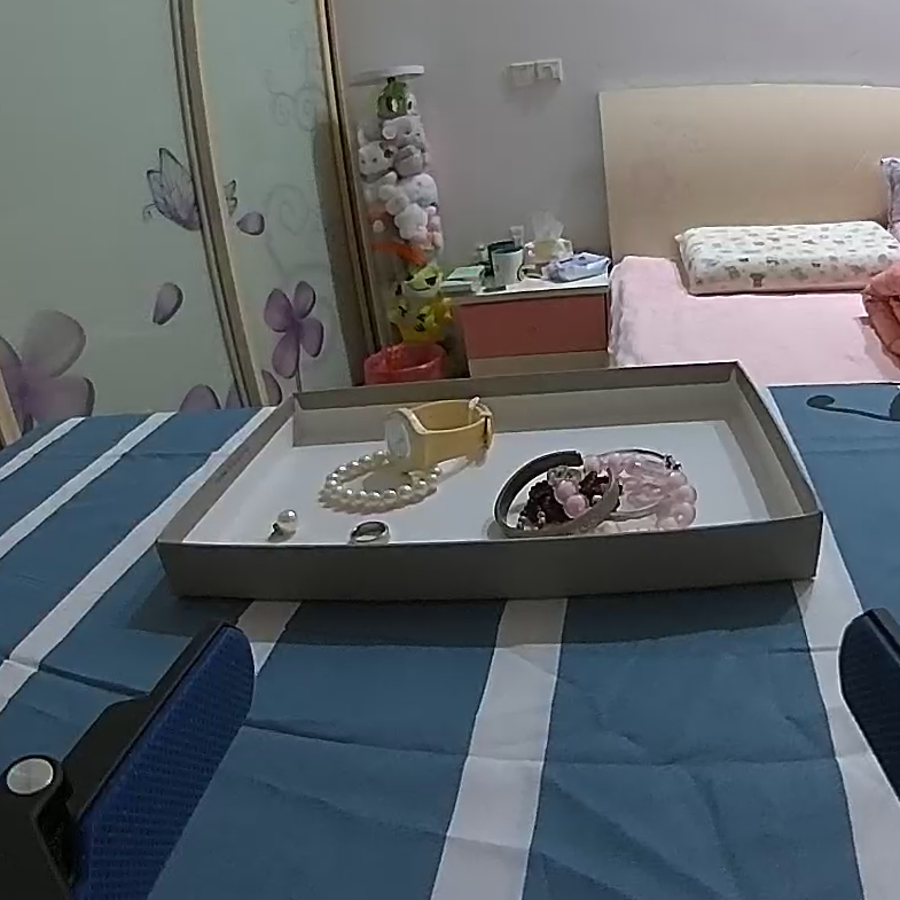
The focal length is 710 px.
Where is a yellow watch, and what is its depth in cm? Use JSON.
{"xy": [450, 432], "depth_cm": 43.0}
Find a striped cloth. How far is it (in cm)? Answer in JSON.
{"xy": [507, 882], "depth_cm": 18.2}
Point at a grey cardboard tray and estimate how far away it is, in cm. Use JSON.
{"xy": [711, 412], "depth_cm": 47.2}
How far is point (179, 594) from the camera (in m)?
0.331
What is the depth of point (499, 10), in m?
2.048
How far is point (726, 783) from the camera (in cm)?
20.9
